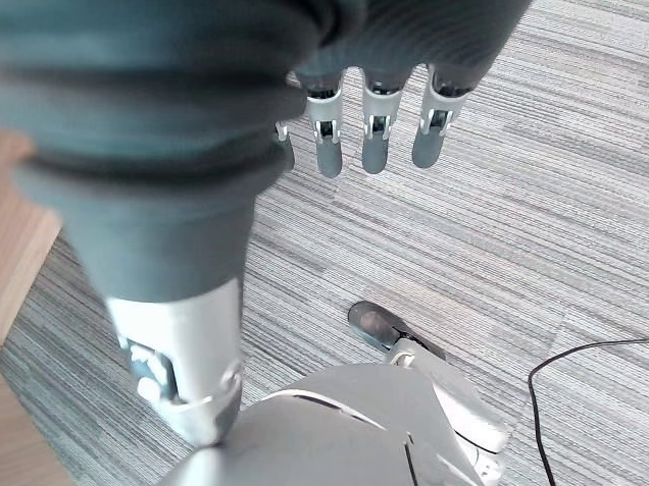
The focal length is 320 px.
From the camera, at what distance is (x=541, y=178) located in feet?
2.082

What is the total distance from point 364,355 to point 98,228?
606 millimetres

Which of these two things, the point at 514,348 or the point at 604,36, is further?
the point at 604,36

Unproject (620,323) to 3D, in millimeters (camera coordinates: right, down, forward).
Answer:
(505, 138, 566)

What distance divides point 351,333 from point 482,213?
33.8cm

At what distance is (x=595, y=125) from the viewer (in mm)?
643

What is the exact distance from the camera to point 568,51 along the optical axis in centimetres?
68.4

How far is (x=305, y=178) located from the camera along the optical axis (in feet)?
2.285

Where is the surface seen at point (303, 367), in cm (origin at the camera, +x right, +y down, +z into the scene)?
(-4.1, 24.4, 61.7)

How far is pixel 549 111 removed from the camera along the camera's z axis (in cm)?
66.2

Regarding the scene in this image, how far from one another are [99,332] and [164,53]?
87.7cm

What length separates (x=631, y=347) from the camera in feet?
1.830

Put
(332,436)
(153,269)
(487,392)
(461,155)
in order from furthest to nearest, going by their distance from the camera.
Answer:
1. (461,155)
2. (487,392)
3. (332,436)
4. (153,269)

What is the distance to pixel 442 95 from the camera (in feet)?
0.446

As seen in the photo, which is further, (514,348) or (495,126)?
(495,126)

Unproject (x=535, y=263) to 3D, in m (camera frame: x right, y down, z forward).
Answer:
(0.380, 0.038, 0.604)

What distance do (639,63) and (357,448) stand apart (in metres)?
0.920

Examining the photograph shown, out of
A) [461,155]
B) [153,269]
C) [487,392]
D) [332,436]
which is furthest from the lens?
[461,155]

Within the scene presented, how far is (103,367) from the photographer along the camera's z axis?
69.8 cm

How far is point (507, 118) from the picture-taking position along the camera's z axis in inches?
26.33

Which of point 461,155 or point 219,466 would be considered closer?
point 219,466

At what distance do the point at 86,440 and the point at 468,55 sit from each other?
37.24 inches

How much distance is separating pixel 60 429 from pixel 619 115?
1.340 m
